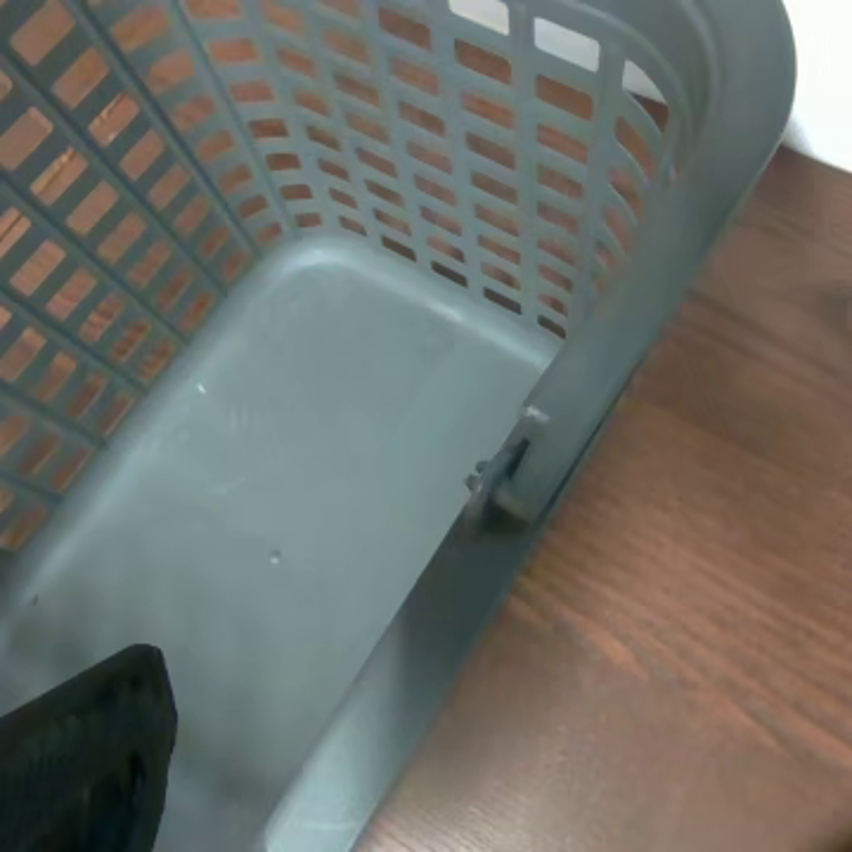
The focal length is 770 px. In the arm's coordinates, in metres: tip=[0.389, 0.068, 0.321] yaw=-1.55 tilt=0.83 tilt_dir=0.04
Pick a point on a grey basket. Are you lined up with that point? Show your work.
Grey basket: pixel (311, 228)
Spot straight below the gripper: (549, 719)
Gap right in the picture ≈ -0.140 m
Gap up in the picture ≈ 0.271 m
Picture right, in the arm's axes = (cos(yaw), sin(yaw)) = (cos(-1.55), sin(-1.55)) = (0.021, -1.000)
Picture up, in the arm's axes = (-sin(yaw), cos(yaw)) = (1.000, 0.021)
Move = gap right · picture right + gap up · picture up = -0.140 · (0.021, -1.000) + 0.271 · (1.000, 0.021) = (0.268, 0.146) m
Goal = tip + move = (0.389, 0.068) + (0.268, 0.146) = (0.657, 0.214) m
Distance to move = √(0.268² + 0.146²) = 0.305 m
Lined up (within 0.02 m)? 0.305 ≥ 0.02, so no
